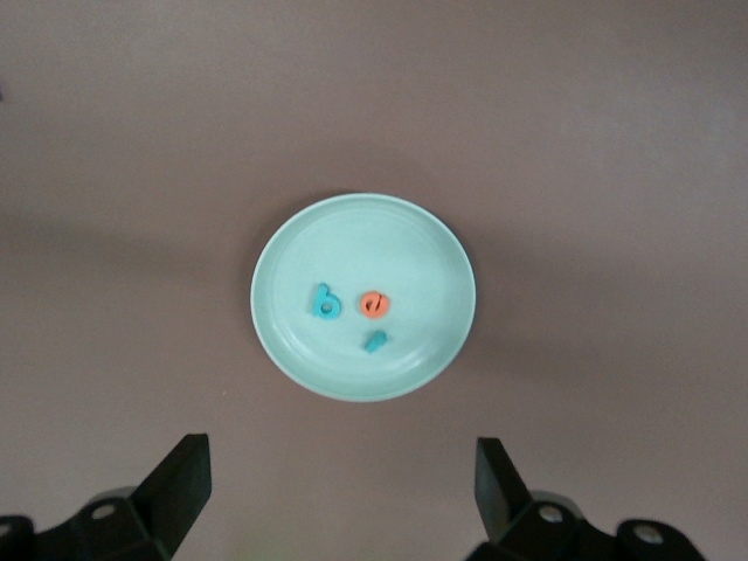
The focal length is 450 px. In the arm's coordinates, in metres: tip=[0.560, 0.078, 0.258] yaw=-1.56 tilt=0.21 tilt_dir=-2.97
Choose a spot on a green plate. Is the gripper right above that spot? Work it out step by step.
Green plate: at (409, 257)
Where the gripper would land: (351, 258)
Offset right in the image ≈ 0.051 m
Offset up in the image ≈ 0.000 m
Image right, in the arm's axes = (cos(yaw), sin(yaw)) = (cos(-1.56), sin(-1.56)) = (0.011, -1.000)
Image up, in the arm's axes = (-sin(yaw), cos(yaw)) = (1.000, 0.011)
Move = offset right × image right + offset up × image up = 0.051 × (0.011, -1.000) + 0.000 × (1.000, 0.011) = (0.001, -0.051) m
Goal = tip + move = (0.560, 0.078) + (0.001, -0.051) = (0.561, 0.027) m
Length of the move = √(0.001² + (-0.051)²) = 0.051 m
Lined up (within 0.02 m)? 0.051 ≥ 0.02, so no
